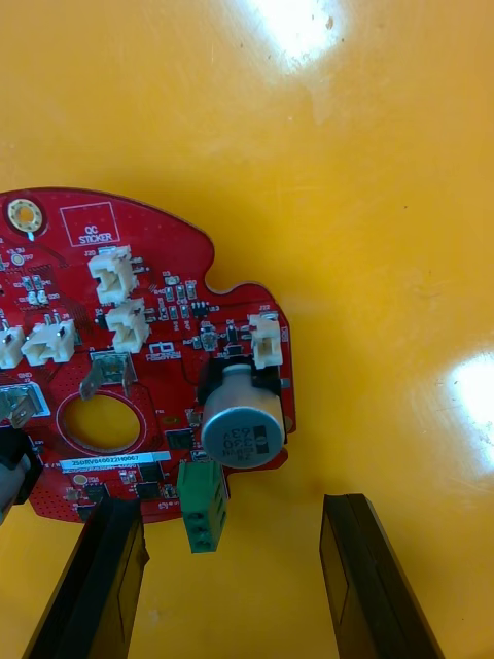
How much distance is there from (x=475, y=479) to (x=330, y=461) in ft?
0.132

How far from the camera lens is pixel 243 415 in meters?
0.075

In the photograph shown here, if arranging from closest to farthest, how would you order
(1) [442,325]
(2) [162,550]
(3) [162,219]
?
(3) [162,219] < (1) [442,325] < (2) [162,550]

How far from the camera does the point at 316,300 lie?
93mm

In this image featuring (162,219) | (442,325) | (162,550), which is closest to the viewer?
(162,219)

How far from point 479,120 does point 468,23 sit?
17 mm

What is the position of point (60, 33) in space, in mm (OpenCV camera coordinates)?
(-34, -55, 76)

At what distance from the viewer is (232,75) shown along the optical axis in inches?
3.09

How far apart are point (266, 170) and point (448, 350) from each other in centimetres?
6.0

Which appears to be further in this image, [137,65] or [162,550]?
[162,550]

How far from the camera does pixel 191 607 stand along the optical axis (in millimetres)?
126

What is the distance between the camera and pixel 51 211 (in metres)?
0.072

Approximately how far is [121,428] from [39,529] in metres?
0.047

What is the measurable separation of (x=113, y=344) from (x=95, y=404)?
28 millimetres

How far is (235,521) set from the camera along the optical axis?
11.5 cm

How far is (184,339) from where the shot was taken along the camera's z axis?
85 millimetres

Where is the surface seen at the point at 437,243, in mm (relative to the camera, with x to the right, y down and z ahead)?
(44, -17, 88)

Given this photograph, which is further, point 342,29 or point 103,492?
point 103,492

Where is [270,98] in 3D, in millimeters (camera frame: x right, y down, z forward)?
(7, -44, 80)

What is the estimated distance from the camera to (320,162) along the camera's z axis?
0.273ft

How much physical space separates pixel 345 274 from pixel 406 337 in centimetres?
2.2

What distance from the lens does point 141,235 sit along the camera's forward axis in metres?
0.075

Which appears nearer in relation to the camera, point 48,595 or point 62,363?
point 62,363
